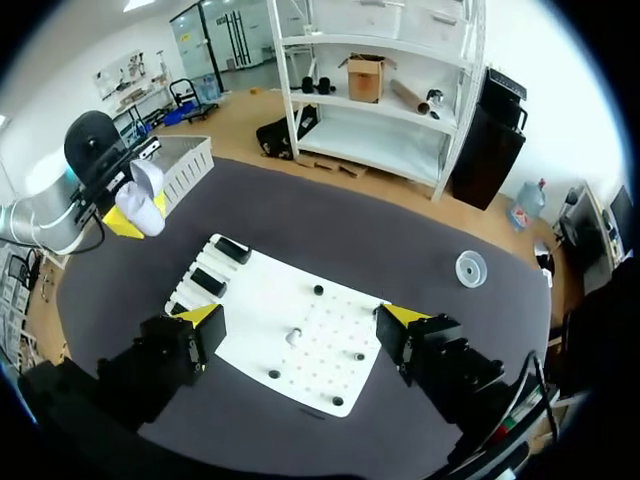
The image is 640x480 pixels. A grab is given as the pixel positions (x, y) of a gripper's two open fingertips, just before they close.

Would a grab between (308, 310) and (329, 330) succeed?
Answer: No

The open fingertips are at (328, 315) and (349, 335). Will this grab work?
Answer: No

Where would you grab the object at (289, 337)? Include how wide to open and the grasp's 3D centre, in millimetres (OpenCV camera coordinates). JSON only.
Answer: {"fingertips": [[285, 330], [308, 348]], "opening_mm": 35, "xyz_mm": [-13, 125, 225]}

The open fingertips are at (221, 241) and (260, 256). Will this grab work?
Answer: Yes

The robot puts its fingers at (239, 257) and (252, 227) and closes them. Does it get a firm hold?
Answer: No

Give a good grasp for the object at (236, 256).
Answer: [[228, 266], [243, 242]]

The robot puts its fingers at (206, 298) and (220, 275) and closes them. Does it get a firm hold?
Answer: Yes

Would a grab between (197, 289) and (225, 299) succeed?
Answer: No

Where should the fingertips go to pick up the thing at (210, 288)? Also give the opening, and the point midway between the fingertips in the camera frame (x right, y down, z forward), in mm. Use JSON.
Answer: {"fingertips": [[205, 299], [221, 275]], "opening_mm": 42, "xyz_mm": [-132, 76, 271]}

